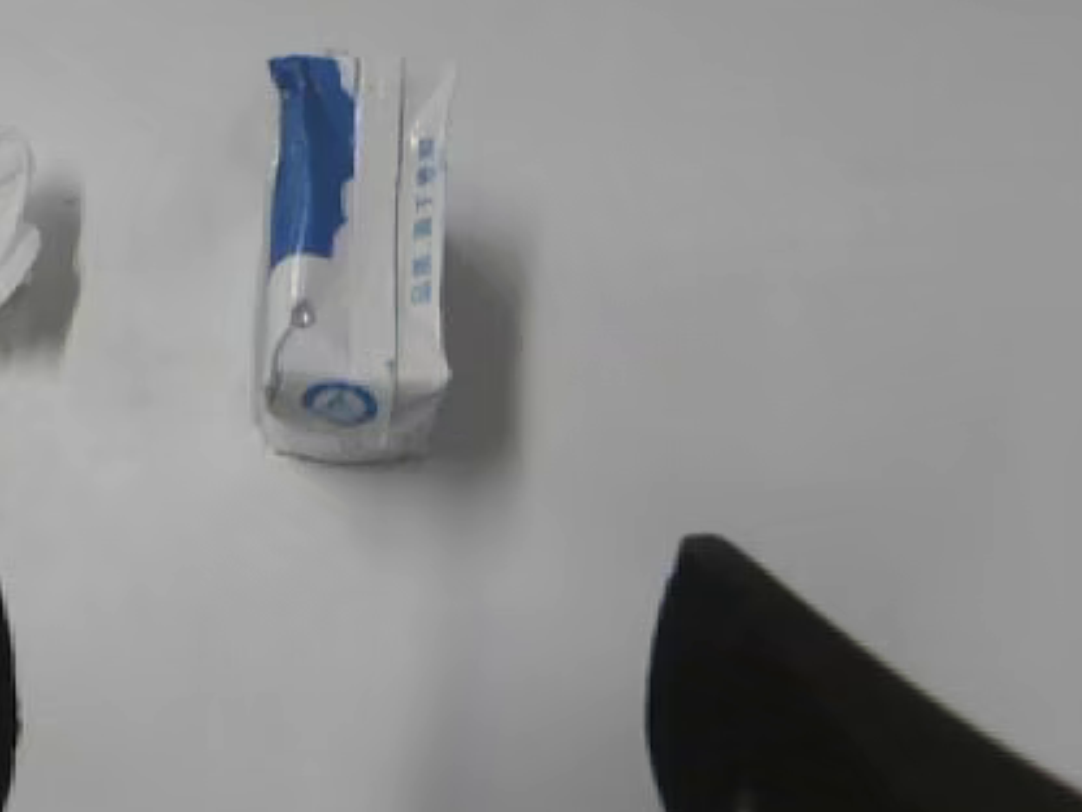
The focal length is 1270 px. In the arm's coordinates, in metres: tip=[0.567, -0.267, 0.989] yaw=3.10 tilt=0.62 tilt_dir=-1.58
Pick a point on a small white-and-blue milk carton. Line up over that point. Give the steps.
Small white-and-blue milk carton: at (352, 253)
Where the gripper would land: (345, 637)
Gap right in the image ≈ 0.002 m
Gap up in the image ≈ 0.068 m
Image right, in the arm's axes = (cos(yaw), sin(yaw)) = (cos(3.10), sin(3.10)) = (-0.999, 0.042)
Image up, in the arm's axes = (-sin(yaw), cos(yaw)) = (-0.042, -0.999)
Move = gap right × image right + gap up × image up = 0.002 × (-0.999, 0.042) + 0.068 × (-0.042, -0.999) = (-0.005, -0.068) m
New position = tip + move = (0.567, -0.267) + (-0.005, -0.068) = (0.562, -0.335) m
Distance to move = √((-0.005)² + (-0.068)²) = 0.068 m
Lined up before the move (within 0.02 m)? 0.068 ≥ 0.02, so no
